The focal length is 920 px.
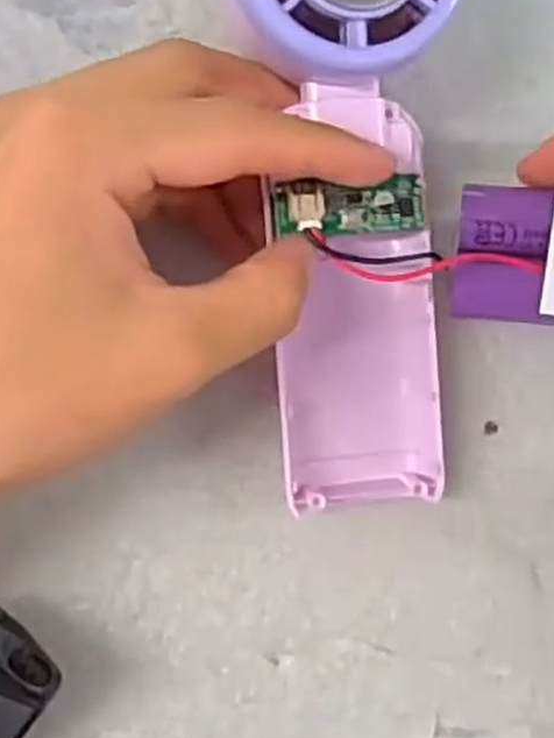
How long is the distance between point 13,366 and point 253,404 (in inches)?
3.31

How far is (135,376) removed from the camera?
0.198m

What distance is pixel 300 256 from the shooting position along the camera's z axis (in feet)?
0.738

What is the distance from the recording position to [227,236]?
9.89 inches

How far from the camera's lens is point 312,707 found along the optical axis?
25.8 centimetres

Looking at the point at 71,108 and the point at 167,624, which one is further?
the point at 167,624

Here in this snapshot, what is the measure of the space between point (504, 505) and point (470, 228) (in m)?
0.081

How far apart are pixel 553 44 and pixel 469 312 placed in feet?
0.278

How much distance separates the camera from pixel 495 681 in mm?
260

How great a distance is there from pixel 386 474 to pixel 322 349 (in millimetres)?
39

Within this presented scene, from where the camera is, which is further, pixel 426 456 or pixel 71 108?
pixel 426 456

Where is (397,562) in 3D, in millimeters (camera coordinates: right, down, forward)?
(34, 54, 261)

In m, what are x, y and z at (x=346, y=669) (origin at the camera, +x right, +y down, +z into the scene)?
(0.020, 0.083, 0.258)

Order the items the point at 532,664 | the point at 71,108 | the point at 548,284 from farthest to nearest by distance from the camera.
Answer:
the point at 532,664, the point at 548,284, the point at 71,108

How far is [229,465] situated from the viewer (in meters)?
0.258

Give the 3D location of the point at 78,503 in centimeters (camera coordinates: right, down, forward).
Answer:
(-5.4, 3.7, 25.8)

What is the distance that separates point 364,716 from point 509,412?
3.70 inches

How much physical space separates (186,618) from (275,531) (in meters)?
0.034

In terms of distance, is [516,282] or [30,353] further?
[516,282]

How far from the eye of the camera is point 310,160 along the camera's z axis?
20.9cm

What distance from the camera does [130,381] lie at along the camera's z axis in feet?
0.652

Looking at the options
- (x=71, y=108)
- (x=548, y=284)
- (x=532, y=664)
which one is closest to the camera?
(x=71, y=108)

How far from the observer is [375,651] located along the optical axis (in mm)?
258
